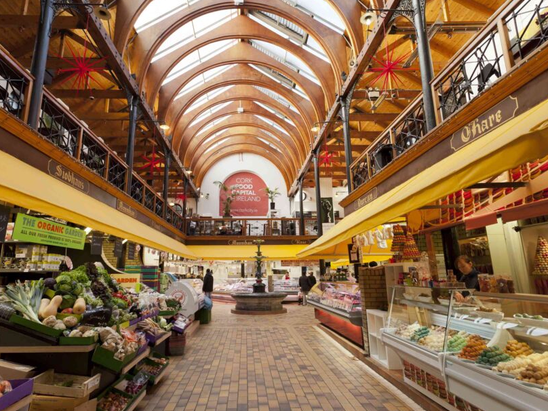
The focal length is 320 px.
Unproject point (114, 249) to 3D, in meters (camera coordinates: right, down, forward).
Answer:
(-4.05, 1.11, 7.99)

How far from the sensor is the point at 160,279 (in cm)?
1127

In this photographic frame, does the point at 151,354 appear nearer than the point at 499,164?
No

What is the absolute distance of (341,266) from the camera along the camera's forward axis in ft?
69.5

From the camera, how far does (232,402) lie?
12.2 ft

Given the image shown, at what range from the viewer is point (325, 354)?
238 inches

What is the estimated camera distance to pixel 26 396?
2.00 meters

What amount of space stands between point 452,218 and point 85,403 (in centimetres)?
646

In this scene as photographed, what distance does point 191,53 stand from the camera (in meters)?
13.4

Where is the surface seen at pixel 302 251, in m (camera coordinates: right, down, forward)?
(0.89, 1.49, 10.51)

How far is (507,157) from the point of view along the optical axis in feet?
6.77

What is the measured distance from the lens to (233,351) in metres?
6.16

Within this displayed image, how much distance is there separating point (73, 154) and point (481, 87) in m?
7.02

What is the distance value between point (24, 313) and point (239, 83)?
16.1 metres

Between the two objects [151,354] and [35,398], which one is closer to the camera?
[35,398]

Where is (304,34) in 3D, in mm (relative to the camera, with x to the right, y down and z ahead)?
(1219, -6915, 12940)

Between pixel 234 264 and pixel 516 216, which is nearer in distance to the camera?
pixel 516 216

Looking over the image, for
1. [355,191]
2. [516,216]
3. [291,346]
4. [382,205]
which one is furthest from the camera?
[355,191]

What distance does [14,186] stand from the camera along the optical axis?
293 cm

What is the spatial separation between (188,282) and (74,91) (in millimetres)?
6474

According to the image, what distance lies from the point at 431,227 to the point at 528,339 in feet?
17.3

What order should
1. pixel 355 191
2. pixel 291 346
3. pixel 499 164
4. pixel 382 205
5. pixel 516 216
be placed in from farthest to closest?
pixel 355 191, pixel 291 346, pixel 516 216, pixel 382 205, pixel 499 164

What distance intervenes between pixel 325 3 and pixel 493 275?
385 inches
